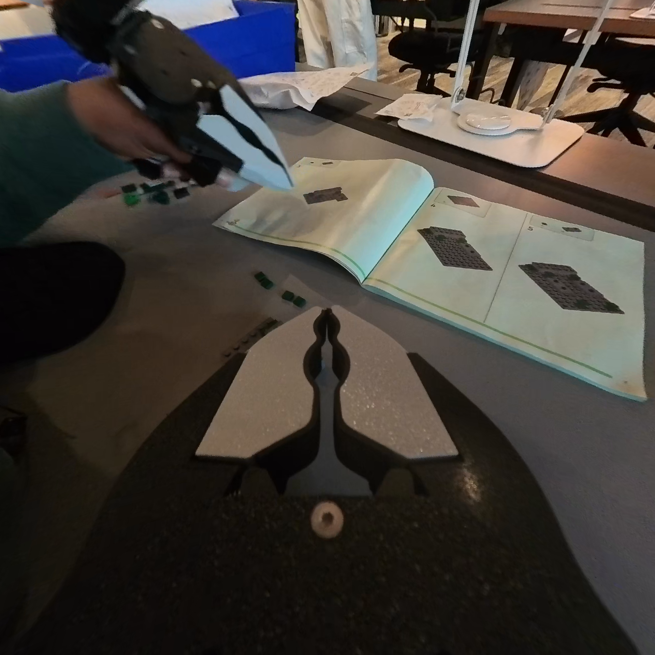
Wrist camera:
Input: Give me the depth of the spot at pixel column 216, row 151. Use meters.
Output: Around 0.219 m.
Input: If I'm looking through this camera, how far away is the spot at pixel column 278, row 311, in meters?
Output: 0.231 m.
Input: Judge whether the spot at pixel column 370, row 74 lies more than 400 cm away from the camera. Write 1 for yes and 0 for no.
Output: 0
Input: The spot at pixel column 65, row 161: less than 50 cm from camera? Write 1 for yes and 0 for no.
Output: 1
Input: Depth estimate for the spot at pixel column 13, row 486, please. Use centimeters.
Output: Maybe 16.4 cm.
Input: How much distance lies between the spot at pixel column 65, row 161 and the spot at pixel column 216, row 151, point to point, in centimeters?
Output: I get 13.9 cm.
